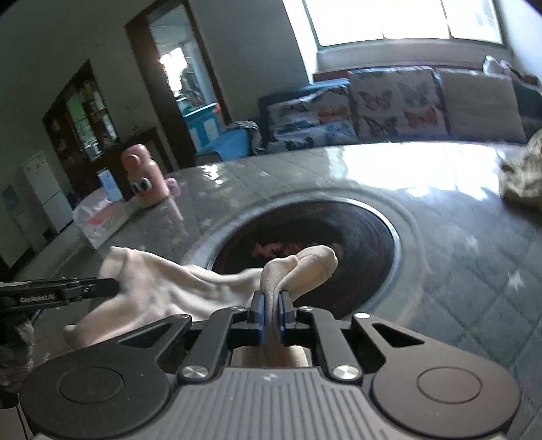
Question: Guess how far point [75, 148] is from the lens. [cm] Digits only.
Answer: 342

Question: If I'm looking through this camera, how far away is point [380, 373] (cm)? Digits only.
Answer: 5

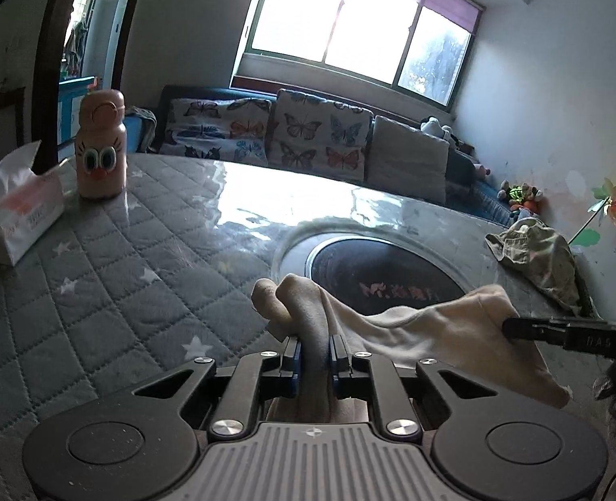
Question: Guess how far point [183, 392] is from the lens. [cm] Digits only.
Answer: 7

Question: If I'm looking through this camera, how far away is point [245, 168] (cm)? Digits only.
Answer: 57

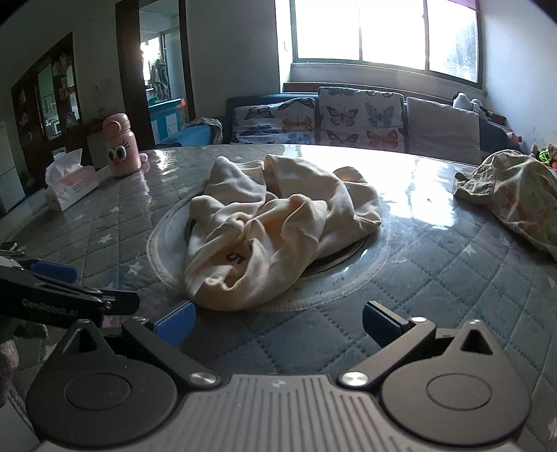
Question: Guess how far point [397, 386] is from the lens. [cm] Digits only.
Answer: 5

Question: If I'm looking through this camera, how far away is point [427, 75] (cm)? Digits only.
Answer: 189

